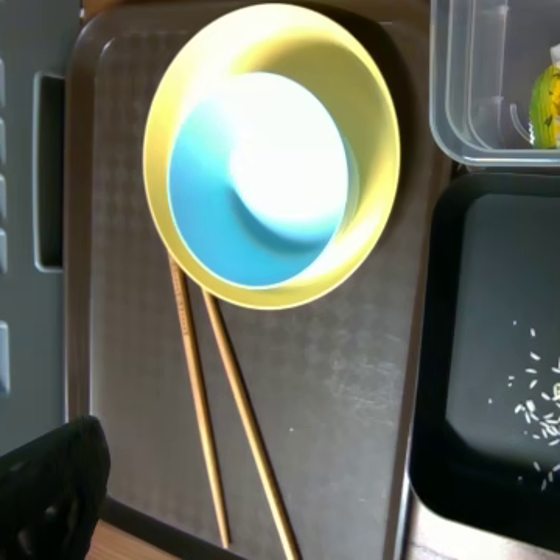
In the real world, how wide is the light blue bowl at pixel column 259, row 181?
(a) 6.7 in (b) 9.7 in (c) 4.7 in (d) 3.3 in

c

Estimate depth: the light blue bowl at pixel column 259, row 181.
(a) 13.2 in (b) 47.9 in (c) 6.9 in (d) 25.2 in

a

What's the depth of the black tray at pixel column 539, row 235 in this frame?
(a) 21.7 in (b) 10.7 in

b

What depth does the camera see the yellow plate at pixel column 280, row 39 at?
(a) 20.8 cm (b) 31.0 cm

b

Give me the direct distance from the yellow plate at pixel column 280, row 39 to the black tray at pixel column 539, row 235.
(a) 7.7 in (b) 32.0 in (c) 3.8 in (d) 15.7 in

a

